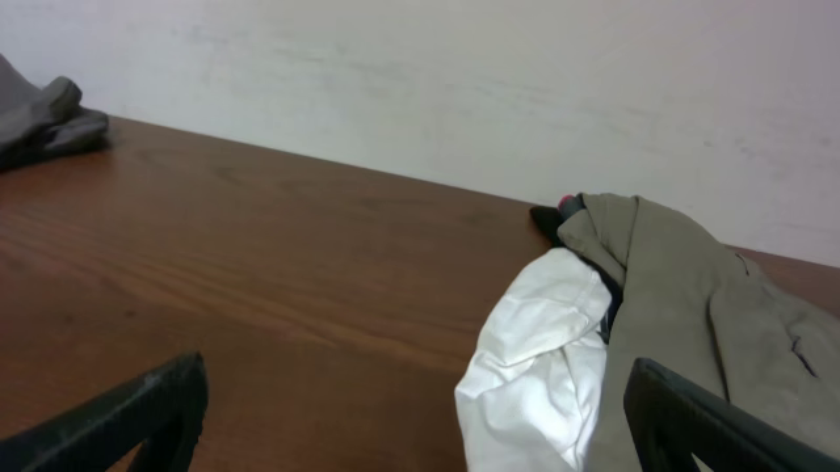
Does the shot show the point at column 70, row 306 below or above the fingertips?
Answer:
Above
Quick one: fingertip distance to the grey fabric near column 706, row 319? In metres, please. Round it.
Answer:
0.35 metres
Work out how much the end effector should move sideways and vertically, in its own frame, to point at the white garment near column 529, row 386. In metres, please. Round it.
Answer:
0.08 metres to the right and 0.14 metres down
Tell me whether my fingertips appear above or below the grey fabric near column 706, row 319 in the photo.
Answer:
Below
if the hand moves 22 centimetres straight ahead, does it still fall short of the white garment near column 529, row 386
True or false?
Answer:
False
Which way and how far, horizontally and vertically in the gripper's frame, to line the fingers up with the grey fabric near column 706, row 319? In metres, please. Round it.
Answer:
0.24 metres to the right and 0.14 metres down
